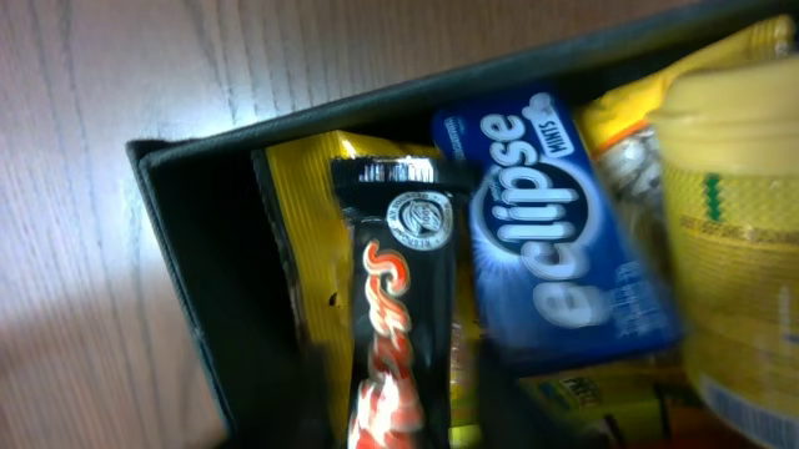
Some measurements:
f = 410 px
| the yellow packet at (300, 237) range from camera | 5 inches |
| hand lateral shift for the yellow tub at (737, 225) | 3 inches right |
| planar fingertip move to the yellow packet at (300, 237) | 1 inch left; 1 inch up |
